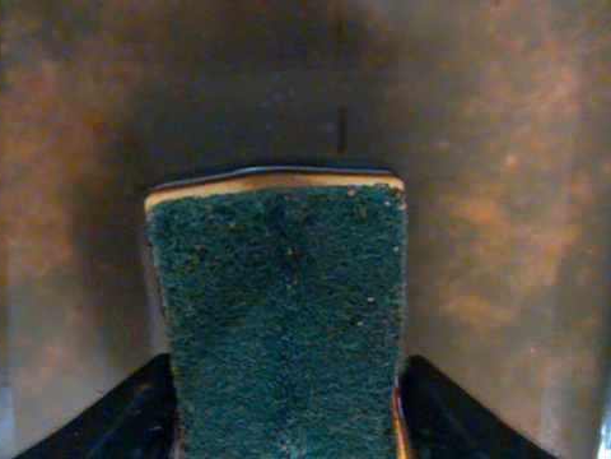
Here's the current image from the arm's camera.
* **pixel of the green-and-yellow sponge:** (280,318)
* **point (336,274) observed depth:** 0.078 m.
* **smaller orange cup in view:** False.
